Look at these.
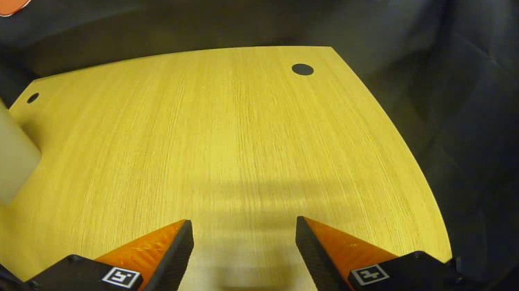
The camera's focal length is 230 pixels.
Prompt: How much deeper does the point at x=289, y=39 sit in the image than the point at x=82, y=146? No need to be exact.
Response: around 22 centimeters

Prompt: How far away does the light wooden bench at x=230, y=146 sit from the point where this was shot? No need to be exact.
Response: around 35 centimeters

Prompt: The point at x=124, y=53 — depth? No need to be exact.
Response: around 49 centimeters

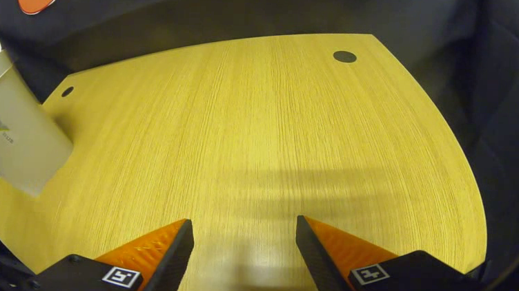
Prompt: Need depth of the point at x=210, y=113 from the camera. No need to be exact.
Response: around 37 centimeters

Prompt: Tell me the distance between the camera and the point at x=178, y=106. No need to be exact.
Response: around 39 centimeters

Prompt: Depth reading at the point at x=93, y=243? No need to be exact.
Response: around 23 centimeters

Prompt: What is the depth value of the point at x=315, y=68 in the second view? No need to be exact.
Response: around 42 centimeters

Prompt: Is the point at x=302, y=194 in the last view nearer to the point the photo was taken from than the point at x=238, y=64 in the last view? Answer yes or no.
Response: yes

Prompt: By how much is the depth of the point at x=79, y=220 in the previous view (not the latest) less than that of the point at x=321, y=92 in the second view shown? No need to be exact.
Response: 14 centimeters

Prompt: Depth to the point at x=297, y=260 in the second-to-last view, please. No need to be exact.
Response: around 24 centimeters

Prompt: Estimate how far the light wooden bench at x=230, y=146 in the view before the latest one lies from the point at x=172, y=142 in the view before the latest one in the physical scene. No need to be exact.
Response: around 10 centimeters

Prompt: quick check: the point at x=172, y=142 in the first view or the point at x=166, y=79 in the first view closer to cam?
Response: the point at x=172, y=142 in the first view

